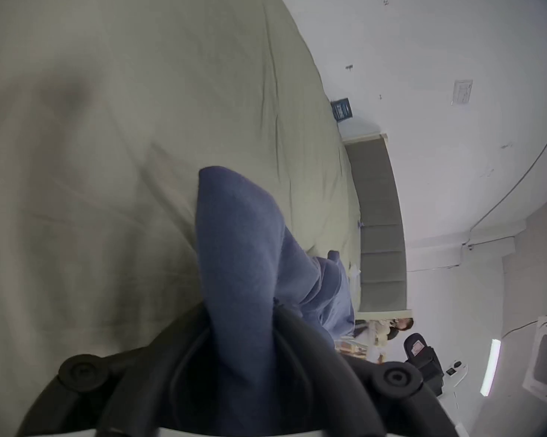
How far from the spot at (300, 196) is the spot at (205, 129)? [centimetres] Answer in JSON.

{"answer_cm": 21.6}

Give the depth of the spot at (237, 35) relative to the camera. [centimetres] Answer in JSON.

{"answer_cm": 19.4}

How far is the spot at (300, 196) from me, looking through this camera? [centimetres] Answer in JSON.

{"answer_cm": 33.8}

